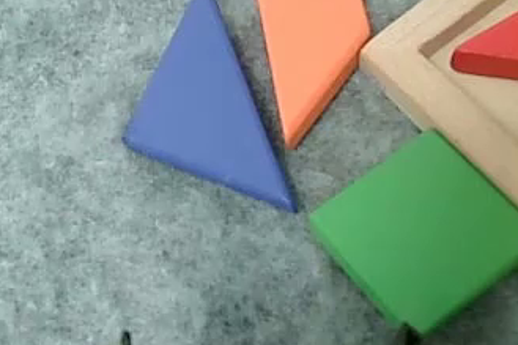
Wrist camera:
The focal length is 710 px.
Q: If a cursor moved straight across the picture from right to left, would it pass the green square before the purple-blue triangle located at [207, 103]?
A: yes
Q: If someone behind the camera can't find the green square, should I say check to the left or right of the orange parallelogram?
A: right
Q: Suppose this picture is shown in a mirrored, selfie-style preview. Does the orange parallelogram appear on the right or left side of the purple-blue triangle located at [207, 103]?
A: left
Q: In pixel coordinates where y counts downward from the top row, which of the green square or the red triangle located at [501, 48] has the larger y value?
A: the green square
